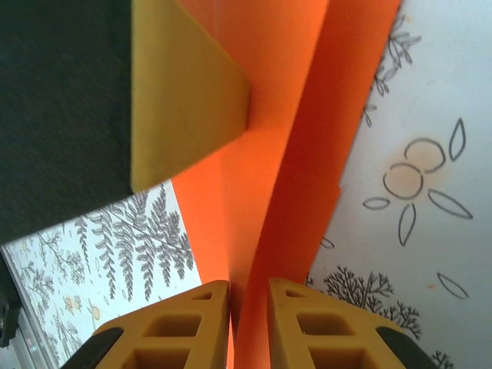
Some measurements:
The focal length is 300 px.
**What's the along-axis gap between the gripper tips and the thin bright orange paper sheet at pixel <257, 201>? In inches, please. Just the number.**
0.5

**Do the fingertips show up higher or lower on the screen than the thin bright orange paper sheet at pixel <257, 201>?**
lower

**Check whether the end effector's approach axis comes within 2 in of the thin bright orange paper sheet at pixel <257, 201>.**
yes

